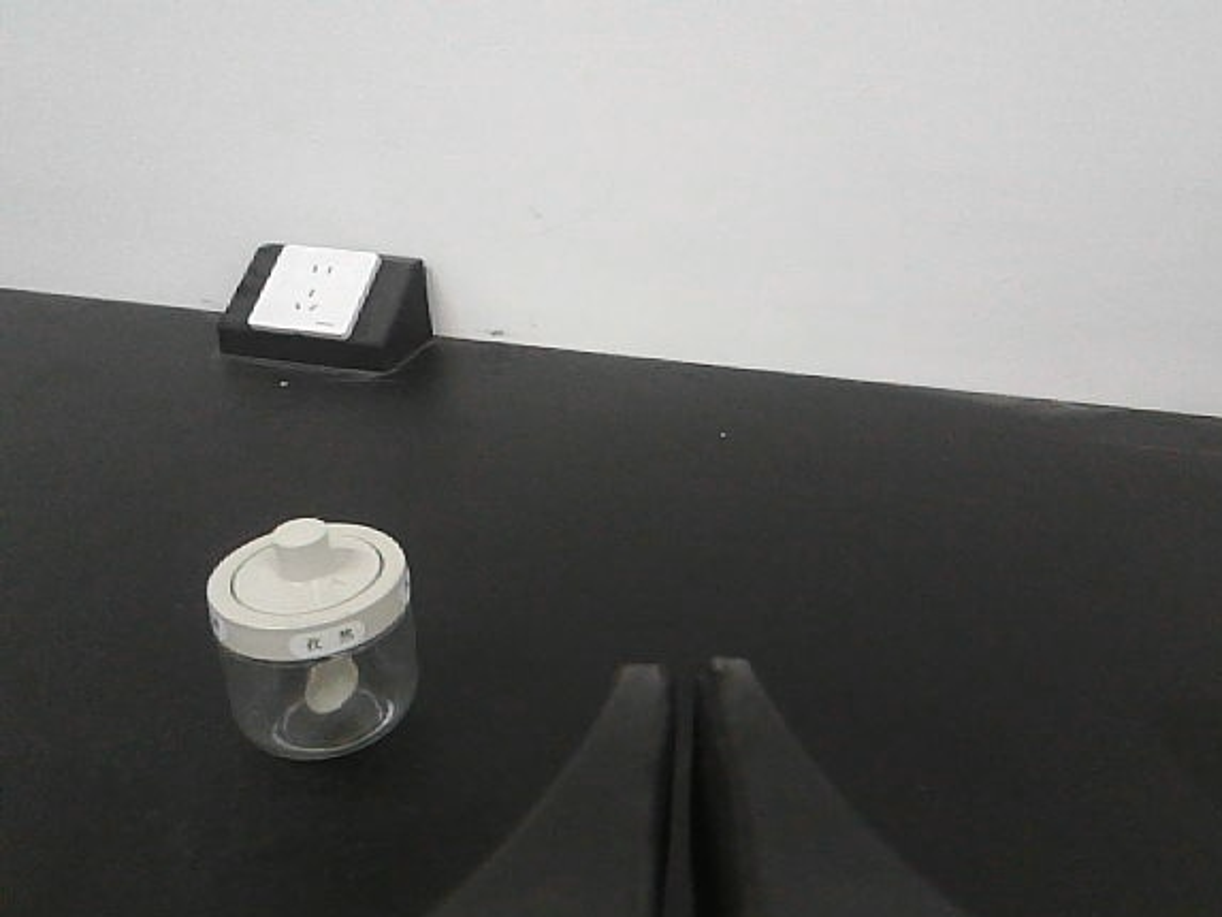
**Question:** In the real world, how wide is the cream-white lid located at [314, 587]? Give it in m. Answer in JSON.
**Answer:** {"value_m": 0.081}

